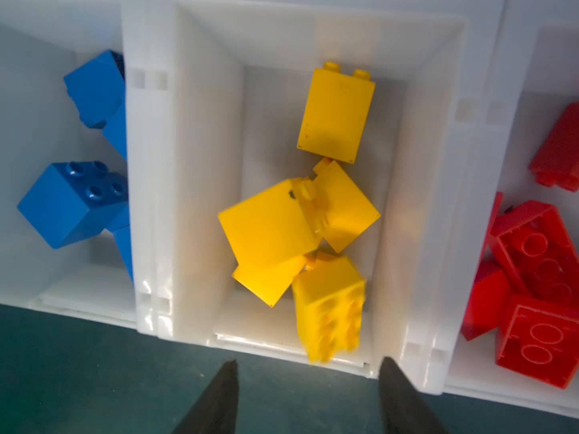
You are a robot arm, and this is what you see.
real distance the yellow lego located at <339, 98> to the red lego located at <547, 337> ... 0.164 m
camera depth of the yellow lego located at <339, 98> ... 0.137 m
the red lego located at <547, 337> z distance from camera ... 0.146 m
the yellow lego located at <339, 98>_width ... 0.032 m
